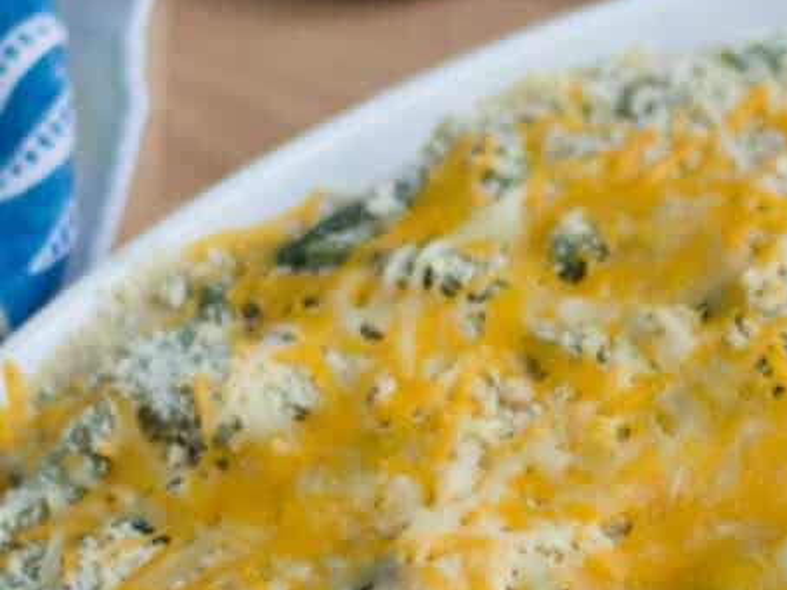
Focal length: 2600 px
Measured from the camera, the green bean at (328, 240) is 55.4 cm away.
